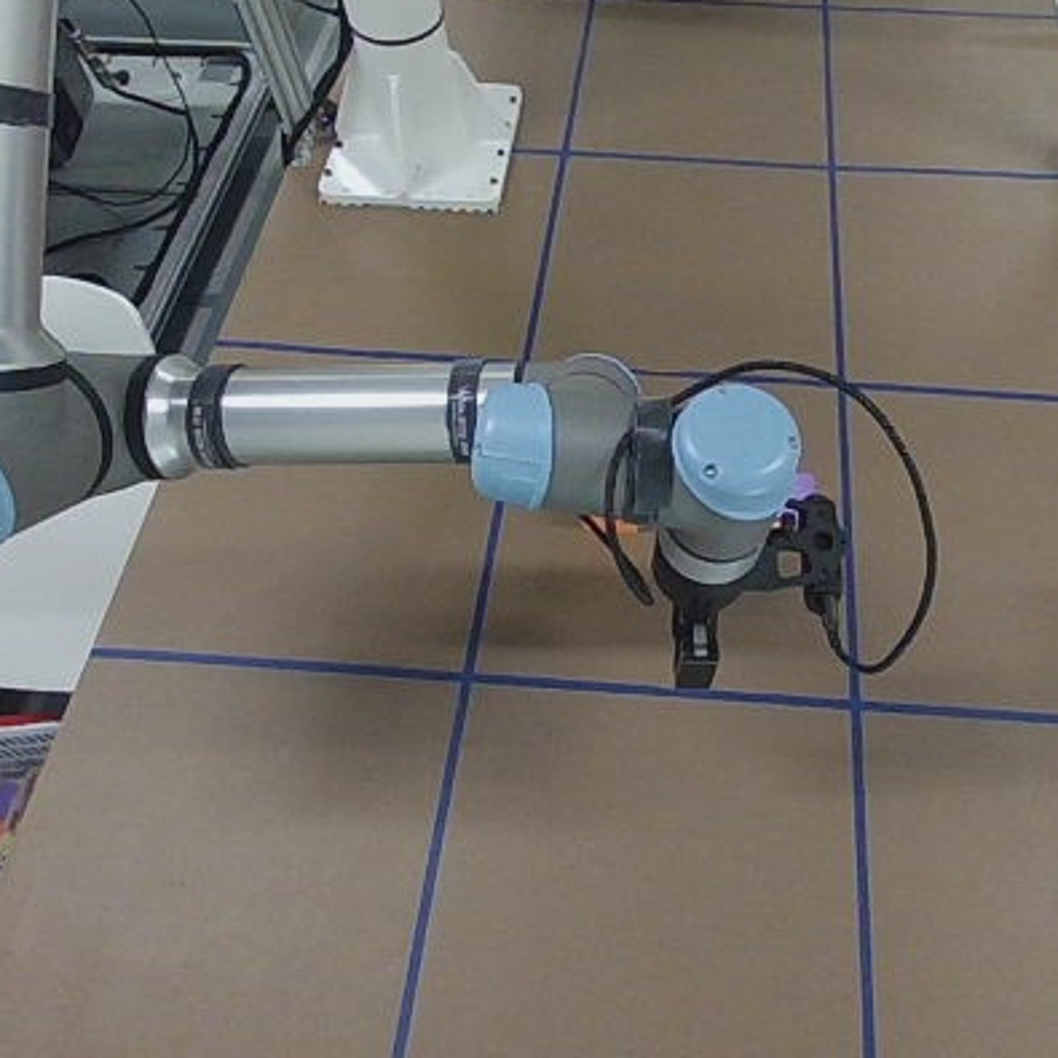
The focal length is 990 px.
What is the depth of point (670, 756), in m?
0.977
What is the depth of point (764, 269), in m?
1.347
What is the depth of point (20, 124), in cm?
57.2
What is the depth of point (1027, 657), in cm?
103.5
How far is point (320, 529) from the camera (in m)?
1.118
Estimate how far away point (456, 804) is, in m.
0.949
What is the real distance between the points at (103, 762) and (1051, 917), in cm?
91.0
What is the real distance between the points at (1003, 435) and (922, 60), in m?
0.737
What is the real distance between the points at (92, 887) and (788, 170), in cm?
119.5
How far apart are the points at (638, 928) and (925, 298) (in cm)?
83.4
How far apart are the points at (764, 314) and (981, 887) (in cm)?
70.3
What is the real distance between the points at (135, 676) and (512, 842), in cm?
43.2
